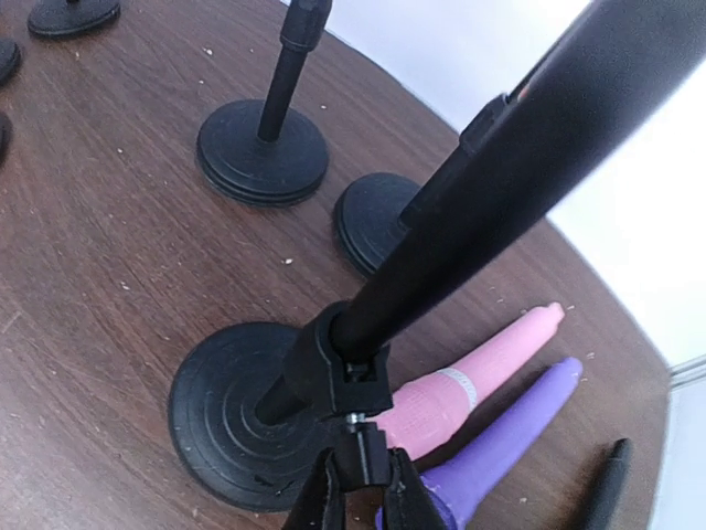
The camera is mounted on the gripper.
If the arm jogs its gripper a bit to the right in the camera image, does that move it toward or away from the black stand pole @ <260, 151>?
away from
To push the black stand pole @ <260, 151> toward the pink microphone @ <435, 403>, which side of the black stand pole @ <260, 151> does my hand go on, right or left, from the camera's view?
left
